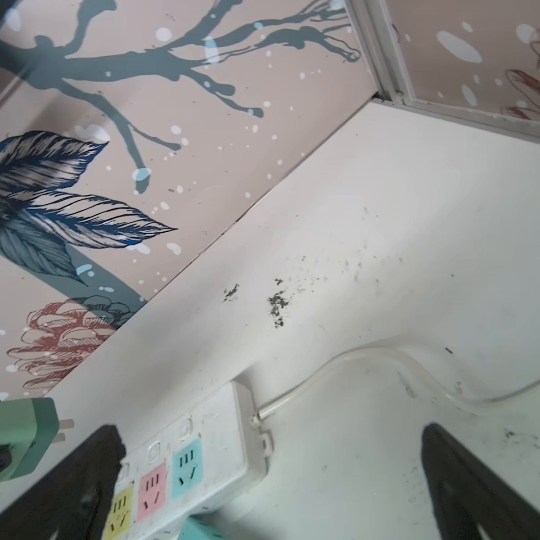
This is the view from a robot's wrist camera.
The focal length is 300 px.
If the teal plug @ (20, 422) were slid straight up to the top edge of the photo, would it still be in the left half? -> yes
If the power strip and the teal plug were packed into a tray keeping their left-to-right order from the photo, which end would the power strip go in, left or right? -> right
